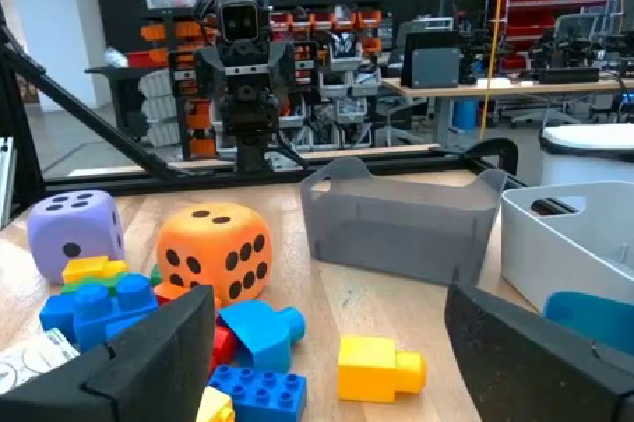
Q1. Which lies at a smaller distance from the gripper's fingertips, the purple die @ [74, 229] or the orange die @ [214, 245]?
A1. The orange die

Q2. gripper right or left of the grey bin @ [400, 228]?
A2. Left

